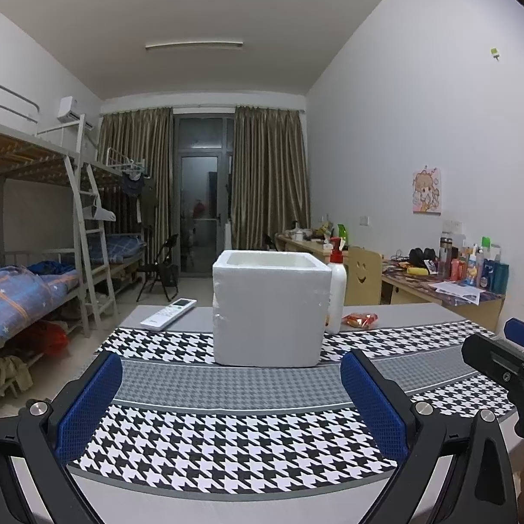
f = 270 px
which direction does the white foam box at (270, 305) need to be dragged to reach the white remote, right or left? -> left
With an aperture of 30 centimetres, is the gripper too narrow for the white foam box at (270, 305)? Yes or no? -> no
